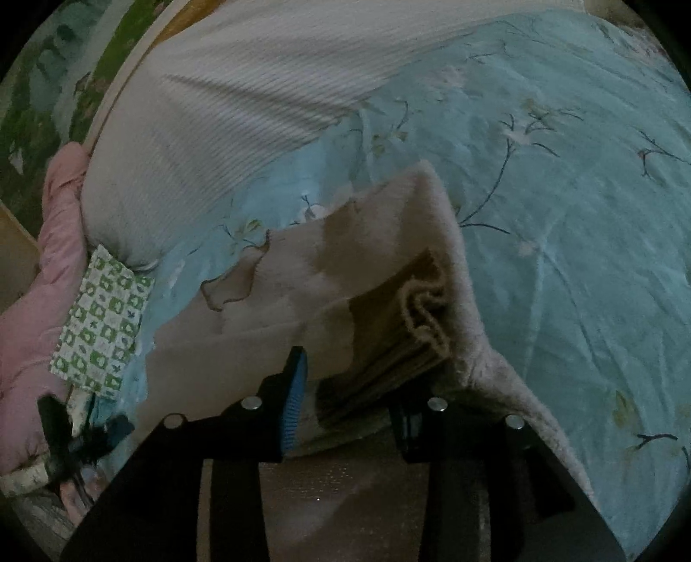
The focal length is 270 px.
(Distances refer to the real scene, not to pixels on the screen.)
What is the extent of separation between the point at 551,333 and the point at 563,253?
0.045 meters

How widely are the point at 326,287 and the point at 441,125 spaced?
0.711 ft

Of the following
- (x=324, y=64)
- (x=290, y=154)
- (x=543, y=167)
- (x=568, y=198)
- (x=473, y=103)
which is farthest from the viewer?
(x=290, y=154)

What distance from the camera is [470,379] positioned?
94 millimetres

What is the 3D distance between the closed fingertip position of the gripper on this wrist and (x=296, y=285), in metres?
0.133

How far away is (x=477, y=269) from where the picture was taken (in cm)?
13.7

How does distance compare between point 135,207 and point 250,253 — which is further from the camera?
point 135,207

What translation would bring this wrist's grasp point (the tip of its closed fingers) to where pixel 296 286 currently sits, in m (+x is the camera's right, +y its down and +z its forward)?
(-0.047, -0.042, 0.115)

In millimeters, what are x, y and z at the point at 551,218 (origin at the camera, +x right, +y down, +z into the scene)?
(122, -44, 121)

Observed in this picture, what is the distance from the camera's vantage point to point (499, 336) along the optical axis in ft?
0.364

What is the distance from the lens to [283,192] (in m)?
0.362

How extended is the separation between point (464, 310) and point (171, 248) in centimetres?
66.9

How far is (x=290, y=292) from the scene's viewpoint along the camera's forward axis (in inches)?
9.59

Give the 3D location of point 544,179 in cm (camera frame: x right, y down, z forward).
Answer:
(14.0, -8.0, 13.9)

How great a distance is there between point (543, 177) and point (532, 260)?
0.263ft

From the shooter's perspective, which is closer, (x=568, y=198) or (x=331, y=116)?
(x=568, y=198)

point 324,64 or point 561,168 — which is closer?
point 561,168

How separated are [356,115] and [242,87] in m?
0.202

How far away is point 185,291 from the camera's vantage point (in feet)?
1.339

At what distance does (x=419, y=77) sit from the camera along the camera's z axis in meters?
0.301

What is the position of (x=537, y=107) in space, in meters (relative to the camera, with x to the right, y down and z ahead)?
(0.193, -0.188, 0.171)

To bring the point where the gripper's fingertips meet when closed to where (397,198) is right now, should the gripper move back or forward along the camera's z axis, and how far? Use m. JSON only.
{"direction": "forward", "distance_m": 0.071}

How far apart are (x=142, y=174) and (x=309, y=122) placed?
1.186 feet

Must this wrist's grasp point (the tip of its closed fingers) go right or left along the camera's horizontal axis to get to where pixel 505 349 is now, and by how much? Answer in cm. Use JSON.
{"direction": "right", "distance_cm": 7.2}

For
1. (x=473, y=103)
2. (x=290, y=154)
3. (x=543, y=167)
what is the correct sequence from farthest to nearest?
(x=290, y=154), (x=473, y=103), (x=543, y=167)

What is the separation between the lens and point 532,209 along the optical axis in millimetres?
133

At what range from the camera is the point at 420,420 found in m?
0.078
